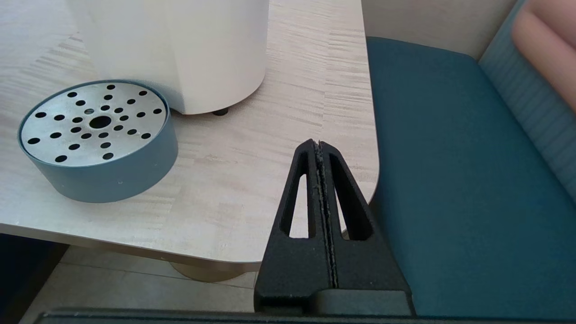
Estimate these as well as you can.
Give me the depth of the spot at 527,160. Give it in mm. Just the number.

733

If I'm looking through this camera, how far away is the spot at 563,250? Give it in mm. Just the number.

577

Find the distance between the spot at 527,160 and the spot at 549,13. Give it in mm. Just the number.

436

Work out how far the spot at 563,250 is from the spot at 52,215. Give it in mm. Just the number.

837

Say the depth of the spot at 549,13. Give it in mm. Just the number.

807

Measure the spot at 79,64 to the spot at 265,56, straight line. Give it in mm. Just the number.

267

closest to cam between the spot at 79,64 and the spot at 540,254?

spot at 79,64

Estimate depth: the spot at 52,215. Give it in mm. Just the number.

243

